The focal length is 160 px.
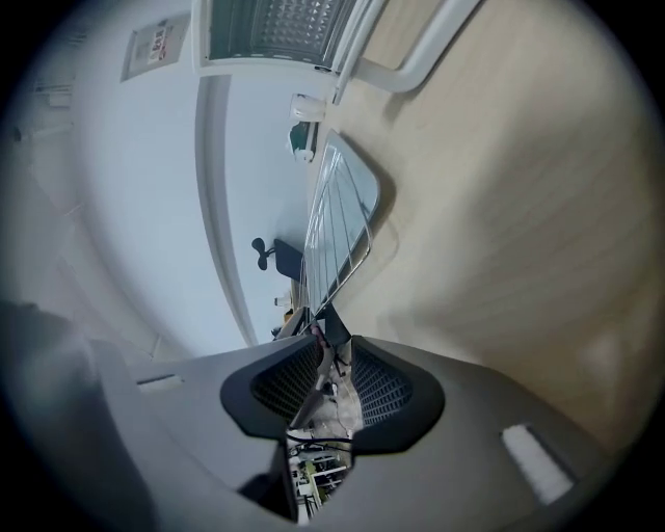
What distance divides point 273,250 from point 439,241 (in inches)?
54.97

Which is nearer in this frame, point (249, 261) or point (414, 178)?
point (414, 178)

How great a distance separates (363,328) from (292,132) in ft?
1.928

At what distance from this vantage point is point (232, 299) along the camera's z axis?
1636mm

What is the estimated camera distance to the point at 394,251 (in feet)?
0.397

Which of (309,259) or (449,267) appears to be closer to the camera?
(449,267)

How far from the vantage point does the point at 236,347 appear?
7.078 feet

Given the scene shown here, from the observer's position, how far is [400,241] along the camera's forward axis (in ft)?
0.372

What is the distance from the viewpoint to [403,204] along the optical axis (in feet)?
0.354

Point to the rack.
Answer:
(337, 223)

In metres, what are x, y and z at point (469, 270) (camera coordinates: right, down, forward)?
(0.067, 0.005, 0.065)

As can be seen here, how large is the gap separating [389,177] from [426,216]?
5.5 centimetres

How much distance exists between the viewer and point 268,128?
0.831 meters

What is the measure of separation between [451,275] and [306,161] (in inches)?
21.59

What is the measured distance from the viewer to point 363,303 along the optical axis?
171mm

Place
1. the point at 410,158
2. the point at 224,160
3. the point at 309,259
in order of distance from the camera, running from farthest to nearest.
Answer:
the point at 224,160, the point at 309,259, the point at 410,158

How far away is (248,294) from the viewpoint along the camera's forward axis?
1.715 metres

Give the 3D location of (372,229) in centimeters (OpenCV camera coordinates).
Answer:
(3.7, -3.2, 15.0)
